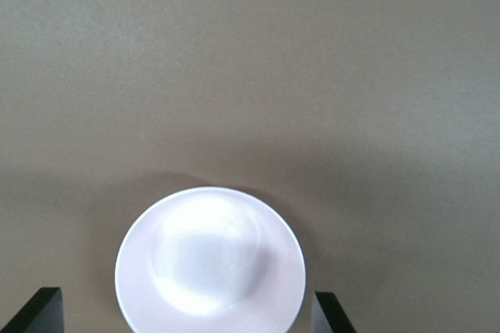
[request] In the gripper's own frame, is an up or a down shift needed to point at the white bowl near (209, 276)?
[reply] down
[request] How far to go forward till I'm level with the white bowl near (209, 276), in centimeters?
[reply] 13.3
